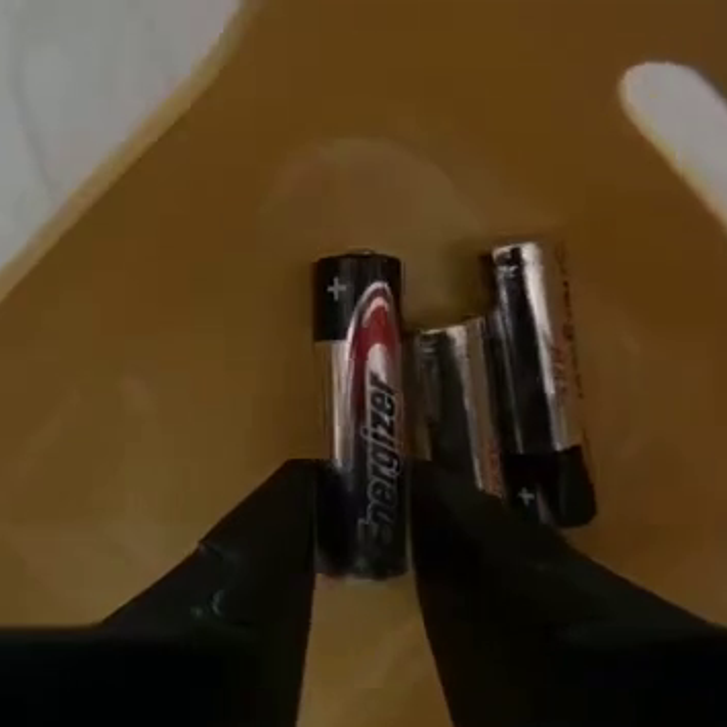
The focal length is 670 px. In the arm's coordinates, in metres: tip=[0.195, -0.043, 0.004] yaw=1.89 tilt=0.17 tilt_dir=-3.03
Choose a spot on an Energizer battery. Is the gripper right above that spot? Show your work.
Energizer battery: pixel (363, 410)
Where the gripper would land: (359, 486)
Error right in the picture ≈ -0.001 m
Error up in the picture ≈ 0.014 m
Picture right, in the arm's axes = (cos(yaw), sin(yaw)) = (cos(1.89), sin(1.89)) = (-0.314, 0.949)
Picture up, in the arm's axes = (-sin(yaw), cos(yaw)) = (-0.949, -0.314)
Move = error right * picture right + error up * picture up = -0.001 * (-0.314, 0.949) + 0.014 * (-0.949, -0.314) = (-0.013, -0.005) m
New position = tip + move = (0.195, -0.043) + (-0.013, -0.005) = (0.182, -0.048) m
Length of the move = sqrt((-0.013)^2 + (-0.005)^2) = 0.014 m
Lined up (within 0.02 m)? 0.014 < 0.02, so yes
